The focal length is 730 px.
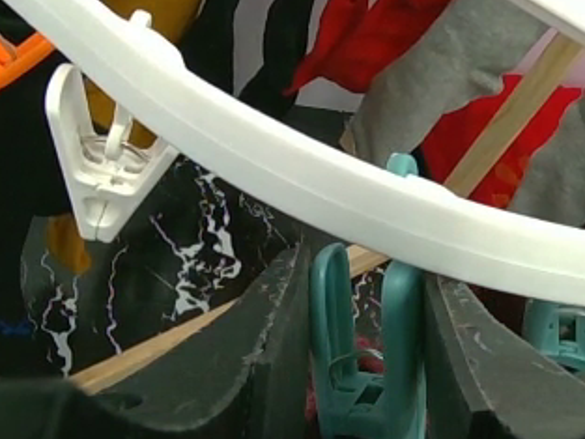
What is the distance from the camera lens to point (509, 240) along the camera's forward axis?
0.394 feet

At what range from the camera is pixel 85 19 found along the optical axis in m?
0.154

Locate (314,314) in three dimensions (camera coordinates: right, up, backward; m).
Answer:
(0.004, -0.018, -0.139)

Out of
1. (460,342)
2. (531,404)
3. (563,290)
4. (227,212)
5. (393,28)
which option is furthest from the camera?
(227,212)

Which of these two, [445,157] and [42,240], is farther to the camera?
[445,157]

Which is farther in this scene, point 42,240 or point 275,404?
point 42,240

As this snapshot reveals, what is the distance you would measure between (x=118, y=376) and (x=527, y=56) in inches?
15.87

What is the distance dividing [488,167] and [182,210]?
280mm

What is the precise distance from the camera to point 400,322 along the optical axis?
12.8 cm

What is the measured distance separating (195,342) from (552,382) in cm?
4.6

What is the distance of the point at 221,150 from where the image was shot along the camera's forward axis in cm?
14.0

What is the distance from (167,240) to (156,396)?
1.924 feet

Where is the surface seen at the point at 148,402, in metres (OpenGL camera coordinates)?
(-0.015, -0.019, -0.078)

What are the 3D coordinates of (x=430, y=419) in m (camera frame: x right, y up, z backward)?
(0.023, -0.033, -0.121)

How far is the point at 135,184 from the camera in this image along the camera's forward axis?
0.195 metres

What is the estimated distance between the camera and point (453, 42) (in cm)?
54.6

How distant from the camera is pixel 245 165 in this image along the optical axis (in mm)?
137

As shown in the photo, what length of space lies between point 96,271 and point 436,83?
0.319 meters

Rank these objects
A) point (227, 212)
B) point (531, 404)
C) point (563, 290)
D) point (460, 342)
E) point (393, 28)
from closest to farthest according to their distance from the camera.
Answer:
point (531, 404), point (460, 342), point (563, 290), point (393, 28), point (227, 212)

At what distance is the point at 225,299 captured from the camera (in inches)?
25.26

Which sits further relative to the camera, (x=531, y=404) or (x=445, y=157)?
(x=445, y=157)

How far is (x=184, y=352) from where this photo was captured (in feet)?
0.316

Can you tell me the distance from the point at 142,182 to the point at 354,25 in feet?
1.286
